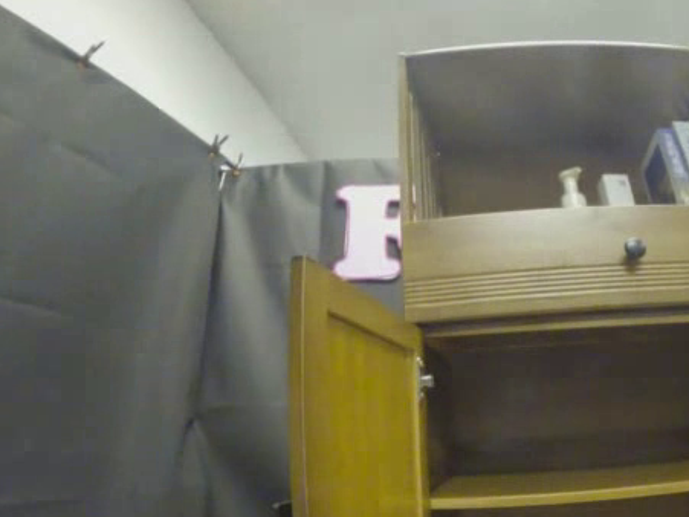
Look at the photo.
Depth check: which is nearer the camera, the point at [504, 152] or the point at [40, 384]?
The point at [40, 384]
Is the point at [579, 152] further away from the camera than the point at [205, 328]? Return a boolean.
False
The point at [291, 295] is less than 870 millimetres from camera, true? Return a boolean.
True
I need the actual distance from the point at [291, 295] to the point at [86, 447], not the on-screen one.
798 millimetres
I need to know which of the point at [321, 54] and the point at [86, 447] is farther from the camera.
The point at [321, 54]
